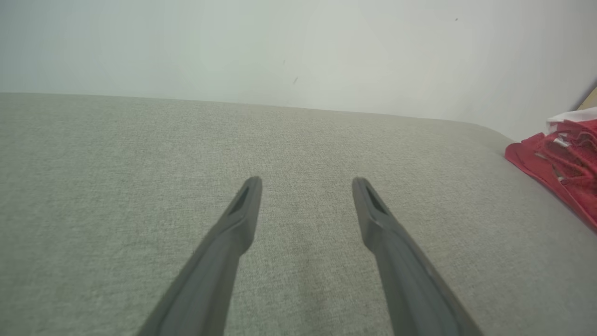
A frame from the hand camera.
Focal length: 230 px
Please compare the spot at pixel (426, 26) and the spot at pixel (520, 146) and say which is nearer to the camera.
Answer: spot at pixel (520, 146)
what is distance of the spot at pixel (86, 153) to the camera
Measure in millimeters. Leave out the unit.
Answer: 171
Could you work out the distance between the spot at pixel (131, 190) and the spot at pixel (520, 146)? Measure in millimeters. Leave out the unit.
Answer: 490
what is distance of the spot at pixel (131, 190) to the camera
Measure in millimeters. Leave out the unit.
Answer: 150
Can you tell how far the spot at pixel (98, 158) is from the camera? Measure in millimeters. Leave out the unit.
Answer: 169
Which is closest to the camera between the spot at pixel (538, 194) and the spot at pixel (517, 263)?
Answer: spot at pixel (517, 263)
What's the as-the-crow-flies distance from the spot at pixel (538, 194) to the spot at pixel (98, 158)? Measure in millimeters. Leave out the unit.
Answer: 473
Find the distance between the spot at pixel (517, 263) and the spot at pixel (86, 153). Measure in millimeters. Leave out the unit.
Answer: 353
